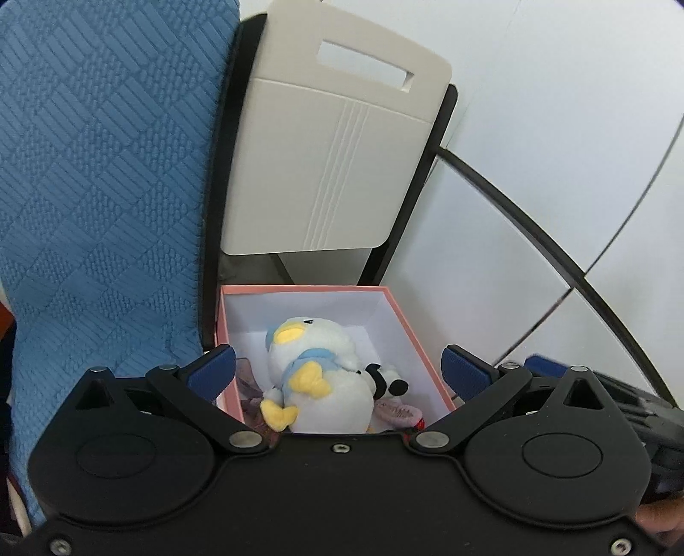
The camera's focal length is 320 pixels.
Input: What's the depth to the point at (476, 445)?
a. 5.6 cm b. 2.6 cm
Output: a
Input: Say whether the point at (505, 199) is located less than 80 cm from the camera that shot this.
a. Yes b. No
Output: a
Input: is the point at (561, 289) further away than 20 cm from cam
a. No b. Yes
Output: b
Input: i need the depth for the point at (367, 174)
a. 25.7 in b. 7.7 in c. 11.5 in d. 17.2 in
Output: d
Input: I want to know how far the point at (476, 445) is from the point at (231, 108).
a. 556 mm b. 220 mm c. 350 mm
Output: c
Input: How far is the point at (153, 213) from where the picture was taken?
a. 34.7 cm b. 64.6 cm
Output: a
